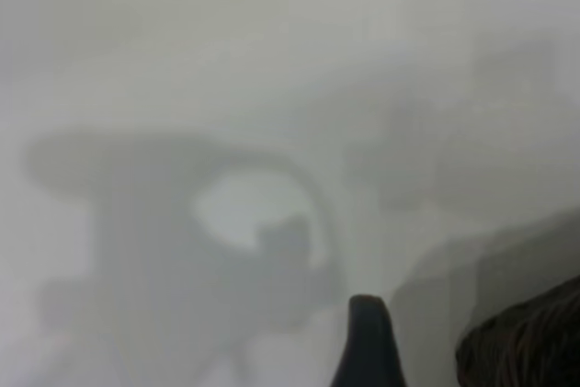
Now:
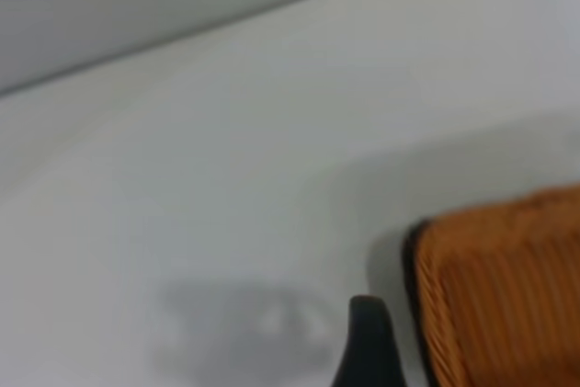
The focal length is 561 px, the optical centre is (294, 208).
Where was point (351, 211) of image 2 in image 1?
[356, 239]
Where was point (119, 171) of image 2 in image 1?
out of view
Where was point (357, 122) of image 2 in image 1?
[361, 69]
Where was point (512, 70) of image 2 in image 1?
out of view
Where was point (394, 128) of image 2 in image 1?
[427, 80]
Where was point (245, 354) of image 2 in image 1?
out of view
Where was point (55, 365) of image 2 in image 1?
out of view
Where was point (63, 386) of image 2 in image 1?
out of view
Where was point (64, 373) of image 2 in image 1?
out of view
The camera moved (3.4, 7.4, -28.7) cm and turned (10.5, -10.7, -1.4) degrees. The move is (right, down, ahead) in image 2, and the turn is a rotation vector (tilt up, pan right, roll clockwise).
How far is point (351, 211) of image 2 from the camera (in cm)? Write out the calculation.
Same point in image 1: (356, 239)
Lens distortion: small
Without the rotation = (356, 239) rotated by (-10.5, 10.7, 1.4) degrees = (467, 351)
Parallax in y = 351 - 211 = 140 px
Pixels from centre = 351 - 208 = 143 px
Depth = (focal length * move down - pixels from centre * move ahead) / parallax = (561 * 7.4 - 143 * (-28.7)) / 140 = (4151.4 - (-4104.1)) / 140 = 8255.5 / 140 = 59.0 cm
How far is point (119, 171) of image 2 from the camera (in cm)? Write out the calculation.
Same point in image 1: out of view, so can't triangulate
Depth by eye ≈ 59.3 cm
